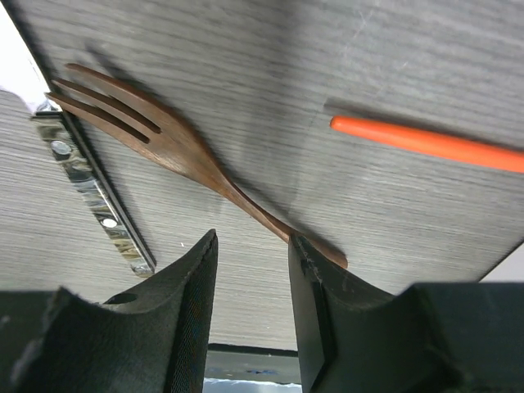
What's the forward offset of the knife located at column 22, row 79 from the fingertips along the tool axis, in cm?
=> 1.4 cm
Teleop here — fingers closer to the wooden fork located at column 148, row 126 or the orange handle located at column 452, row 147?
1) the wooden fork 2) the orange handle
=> 1
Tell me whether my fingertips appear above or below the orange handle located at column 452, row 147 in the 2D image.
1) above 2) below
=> 2
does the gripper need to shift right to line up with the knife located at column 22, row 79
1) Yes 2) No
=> 2
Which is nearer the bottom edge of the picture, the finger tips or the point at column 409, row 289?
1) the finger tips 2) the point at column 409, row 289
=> 2
